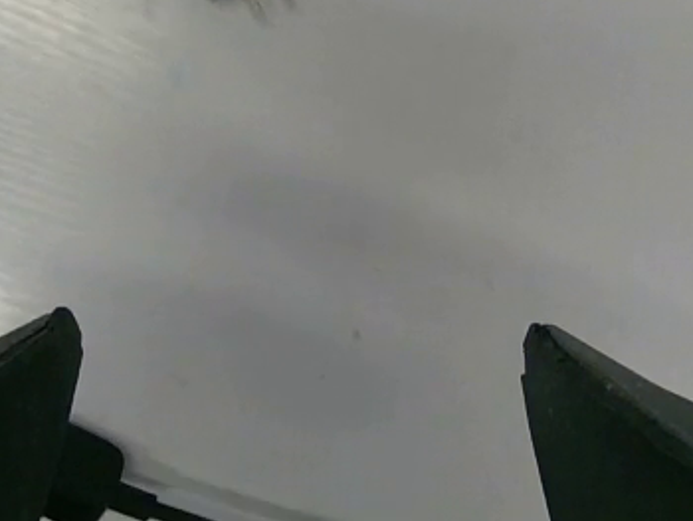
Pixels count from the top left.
**From this vantage point, how far off is point <6, 38>, in millimetres?**
about 278 mm

**How much more depth does point <250, 308> have than point <555, 472>, in millimetres?**
about 192 mm

**How far is point <555, 472> from point <412, 405>, in millimetres?**
about 223 mm

**Give me the range from the camera to point <412, 405>. [millimetres]**
about 350 mm

**In this image, which is closer: point <480, 468> or point <290, 199>?**
point <290, 199>

**Give the depth of point <191, 401> relative to the camera. [millimetres]**
about 323 mm

**What's the distance between point <191, 401> and point <290, 199>, in millimetres?**
about 94 mm

